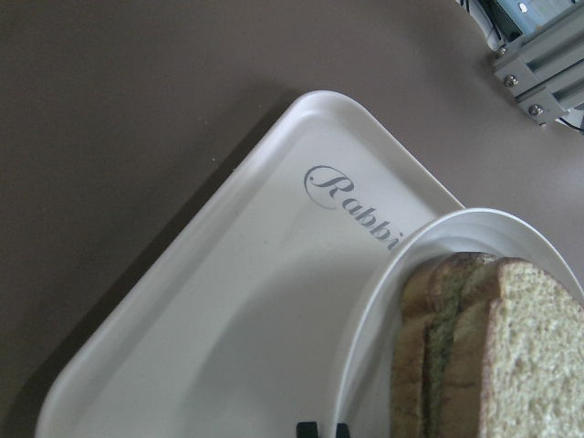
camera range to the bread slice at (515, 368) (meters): 0.147
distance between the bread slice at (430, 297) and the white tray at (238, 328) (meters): 0.082
